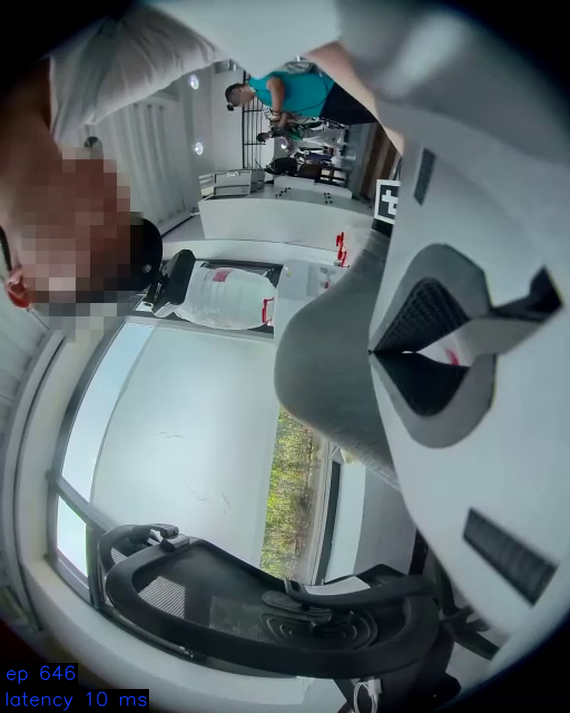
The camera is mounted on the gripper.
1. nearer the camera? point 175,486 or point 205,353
point 175,486
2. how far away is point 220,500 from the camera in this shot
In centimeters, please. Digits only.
74.0
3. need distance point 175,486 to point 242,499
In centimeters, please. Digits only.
41.2
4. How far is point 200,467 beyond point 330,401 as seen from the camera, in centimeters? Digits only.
54.8
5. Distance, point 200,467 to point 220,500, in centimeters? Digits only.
22.4
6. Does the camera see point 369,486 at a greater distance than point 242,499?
no
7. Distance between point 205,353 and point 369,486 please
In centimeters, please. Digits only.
128.5
